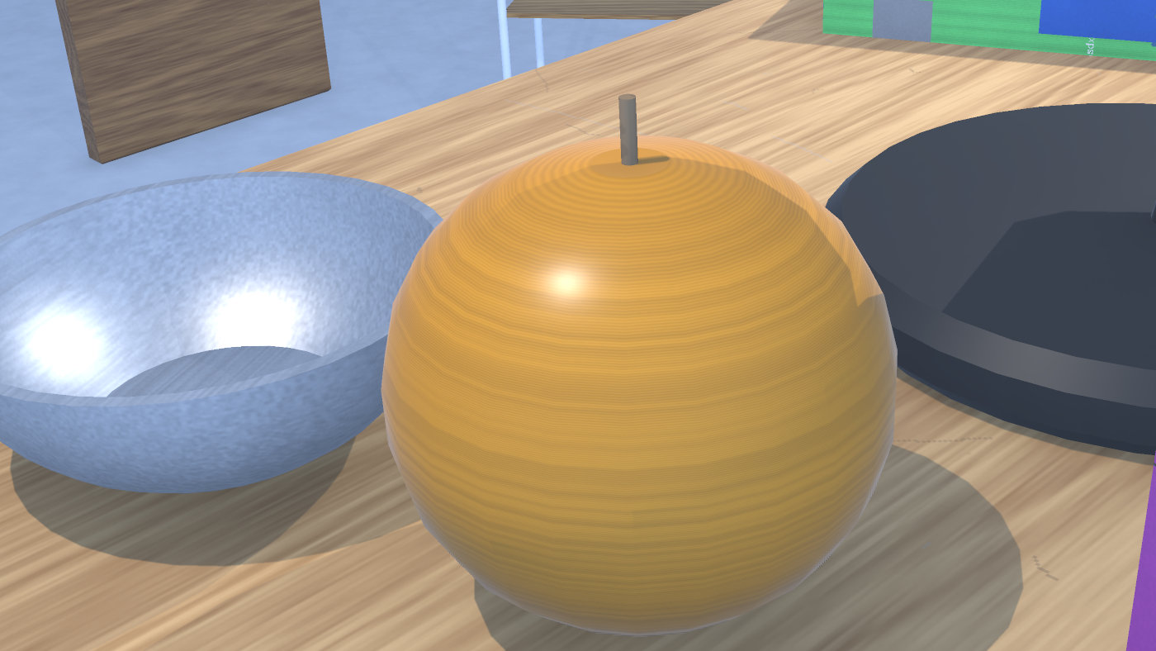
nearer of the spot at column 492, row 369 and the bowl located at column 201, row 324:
the spot at column 492, row 369
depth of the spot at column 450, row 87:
93.0 inches
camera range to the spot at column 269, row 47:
89.5 inches
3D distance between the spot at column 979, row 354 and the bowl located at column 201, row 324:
6.5 inches
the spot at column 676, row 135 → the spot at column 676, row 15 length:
53.4 inches
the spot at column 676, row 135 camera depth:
17.3 inches
